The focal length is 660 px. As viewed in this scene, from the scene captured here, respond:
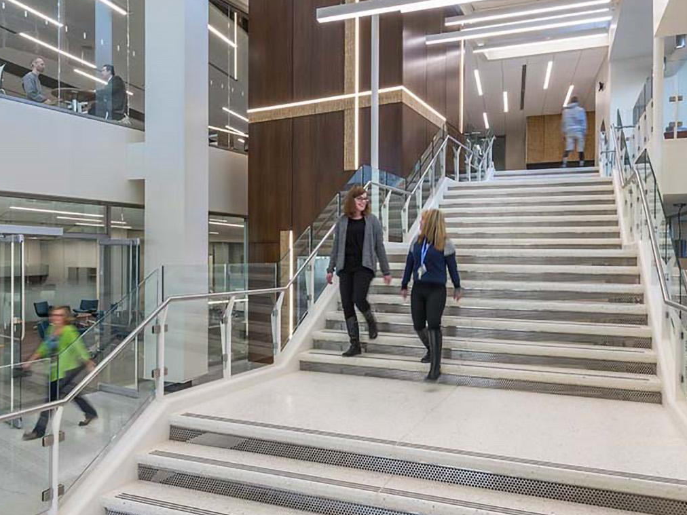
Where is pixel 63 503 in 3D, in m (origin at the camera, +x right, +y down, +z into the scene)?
(-1.65, 1.44, 3.85)

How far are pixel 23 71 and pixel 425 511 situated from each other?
8131 mm

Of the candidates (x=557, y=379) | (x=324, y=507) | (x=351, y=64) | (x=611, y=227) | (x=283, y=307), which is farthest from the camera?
(x=351, y=64)

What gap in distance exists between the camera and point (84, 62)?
10039mm

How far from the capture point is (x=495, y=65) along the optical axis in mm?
17399

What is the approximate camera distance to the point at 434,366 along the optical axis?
5.68 meters

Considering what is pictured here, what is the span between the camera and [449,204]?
10.2 metres

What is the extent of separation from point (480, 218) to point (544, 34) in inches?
236

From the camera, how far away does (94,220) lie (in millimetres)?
9675

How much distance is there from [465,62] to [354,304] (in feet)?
40.5

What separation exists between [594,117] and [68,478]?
23517mm

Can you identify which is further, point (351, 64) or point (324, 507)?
point (351, 64)

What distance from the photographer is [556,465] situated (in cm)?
371

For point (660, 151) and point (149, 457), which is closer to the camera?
point (149, 457)

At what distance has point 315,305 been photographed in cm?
711

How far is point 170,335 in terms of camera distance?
17.0 feet

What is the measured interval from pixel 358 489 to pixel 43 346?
4.13 metres

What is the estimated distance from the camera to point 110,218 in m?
9.91

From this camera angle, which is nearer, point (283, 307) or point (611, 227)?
point (283, 307)

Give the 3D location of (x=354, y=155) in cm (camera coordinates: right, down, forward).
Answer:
(17, -175, 1109)

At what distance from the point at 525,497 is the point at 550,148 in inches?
963

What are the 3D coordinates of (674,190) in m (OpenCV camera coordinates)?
(4.63, -0.97, 9.55)

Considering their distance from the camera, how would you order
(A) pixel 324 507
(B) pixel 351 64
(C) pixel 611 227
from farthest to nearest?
(B) pixel 351 64 → (C) pixel 611 227 → (A) pixel 324 507
